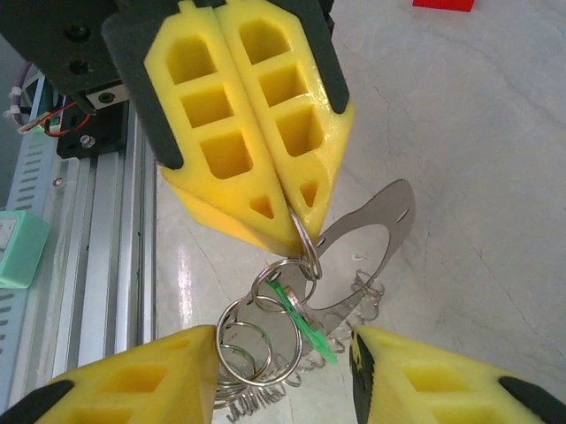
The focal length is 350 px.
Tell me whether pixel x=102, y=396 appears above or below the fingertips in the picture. Below
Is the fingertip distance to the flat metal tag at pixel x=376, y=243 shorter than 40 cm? Yes
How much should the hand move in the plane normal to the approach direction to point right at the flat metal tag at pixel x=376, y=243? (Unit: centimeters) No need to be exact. right by 8, then down by 7
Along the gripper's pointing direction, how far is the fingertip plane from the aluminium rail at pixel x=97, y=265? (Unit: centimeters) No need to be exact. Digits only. 18
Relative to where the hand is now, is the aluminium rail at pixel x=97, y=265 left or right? left
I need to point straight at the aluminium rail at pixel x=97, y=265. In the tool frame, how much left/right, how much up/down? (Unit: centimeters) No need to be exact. left by 16, then down by 10
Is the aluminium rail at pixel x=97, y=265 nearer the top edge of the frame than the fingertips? Yes
